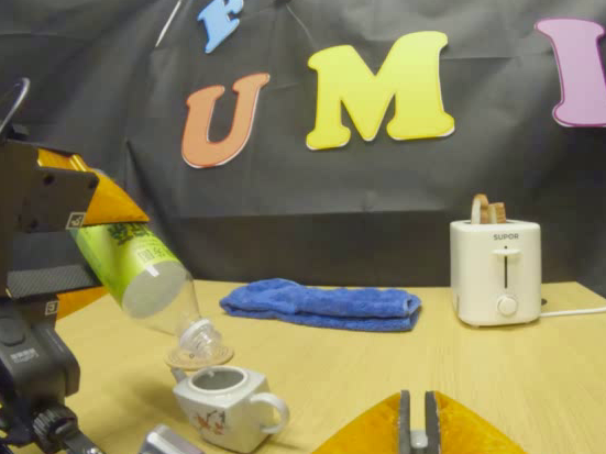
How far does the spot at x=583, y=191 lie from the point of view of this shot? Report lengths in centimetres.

52.2 centimetres

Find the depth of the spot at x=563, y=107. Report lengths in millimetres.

512 millimetres

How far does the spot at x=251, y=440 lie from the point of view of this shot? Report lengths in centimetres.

21.2 centimetres

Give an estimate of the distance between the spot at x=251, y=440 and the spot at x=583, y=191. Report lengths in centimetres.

71.6 centimetres

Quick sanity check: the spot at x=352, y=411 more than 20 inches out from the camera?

nope

